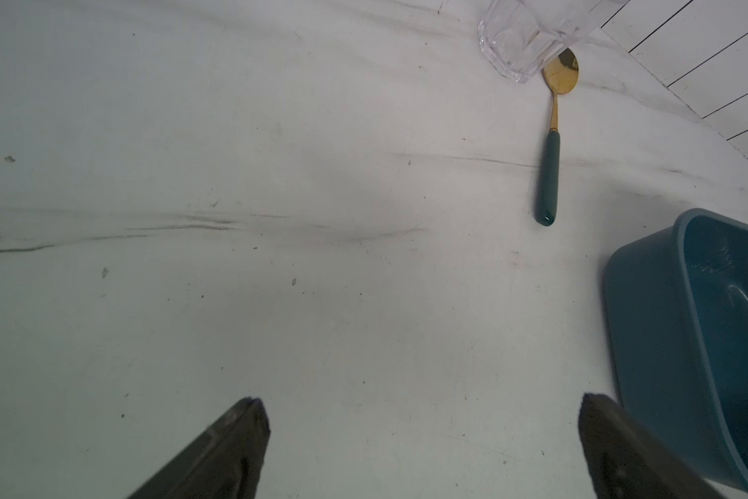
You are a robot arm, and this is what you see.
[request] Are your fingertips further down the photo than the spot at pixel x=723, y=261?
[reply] Yes
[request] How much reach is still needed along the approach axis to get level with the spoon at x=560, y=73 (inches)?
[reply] 10.6 inches
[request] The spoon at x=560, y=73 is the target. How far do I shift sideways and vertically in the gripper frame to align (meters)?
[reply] 0.136 meters to the right, then 0.062 meters up
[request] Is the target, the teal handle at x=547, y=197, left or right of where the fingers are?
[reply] Right
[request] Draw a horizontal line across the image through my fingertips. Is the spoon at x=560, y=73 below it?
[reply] No
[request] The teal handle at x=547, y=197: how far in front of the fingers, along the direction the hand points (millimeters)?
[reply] 169 millimeters
